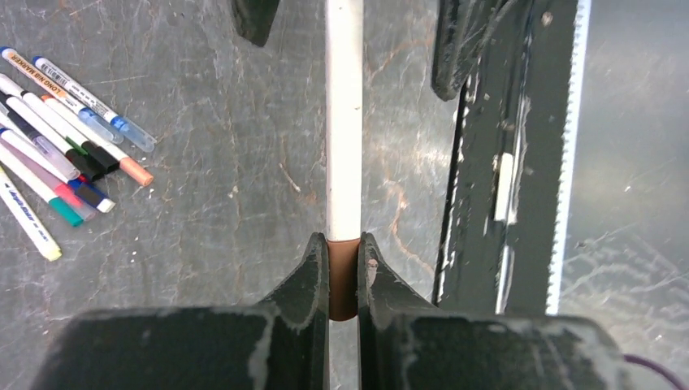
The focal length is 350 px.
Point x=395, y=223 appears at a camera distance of 35.3 cm.
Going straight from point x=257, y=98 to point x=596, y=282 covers 39.8 cm.
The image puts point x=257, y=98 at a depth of 34.9 cm.
